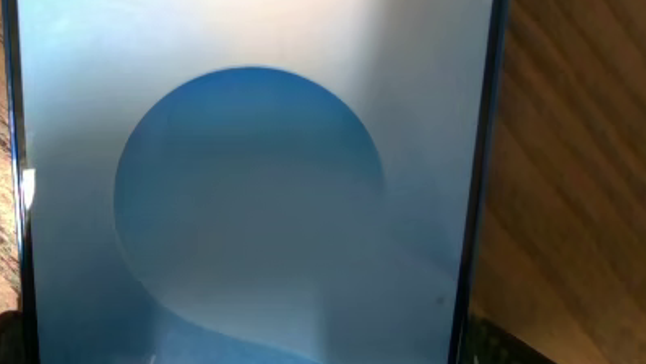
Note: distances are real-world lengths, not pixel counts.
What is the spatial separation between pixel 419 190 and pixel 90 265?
5.6 cm

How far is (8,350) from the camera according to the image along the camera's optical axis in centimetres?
8.0

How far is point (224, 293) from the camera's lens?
0.09 meters

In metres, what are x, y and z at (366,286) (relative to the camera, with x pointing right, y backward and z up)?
(0.007, -0.092, -0.018)

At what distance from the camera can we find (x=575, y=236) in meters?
0.11

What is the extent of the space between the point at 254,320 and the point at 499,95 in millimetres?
58

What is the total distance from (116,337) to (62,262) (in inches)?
0.62

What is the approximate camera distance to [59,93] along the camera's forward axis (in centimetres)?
7.6

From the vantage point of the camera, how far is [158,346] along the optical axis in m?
0.09

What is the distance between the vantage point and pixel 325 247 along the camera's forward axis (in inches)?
3.49

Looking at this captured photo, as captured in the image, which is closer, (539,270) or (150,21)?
(150,21)

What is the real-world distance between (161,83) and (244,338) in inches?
1.76

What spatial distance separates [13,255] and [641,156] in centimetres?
11.5

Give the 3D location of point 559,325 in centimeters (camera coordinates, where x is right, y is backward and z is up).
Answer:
(4.5, -11.1, -2.8)

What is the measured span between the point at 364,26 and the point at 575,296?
0.07 metres

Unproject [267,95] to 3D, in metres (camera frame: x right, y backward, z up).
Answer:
(-0.009, -0.081, 0.013)

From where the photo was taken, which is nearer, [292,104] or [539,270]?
[292,104]

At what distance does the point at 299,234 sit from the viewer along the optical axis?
0.287 feet

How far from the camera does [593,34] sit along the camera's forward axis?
9.7cm

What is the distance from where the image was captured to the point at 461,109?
0.09 m

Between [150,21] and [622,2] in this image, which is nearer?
[150,21]
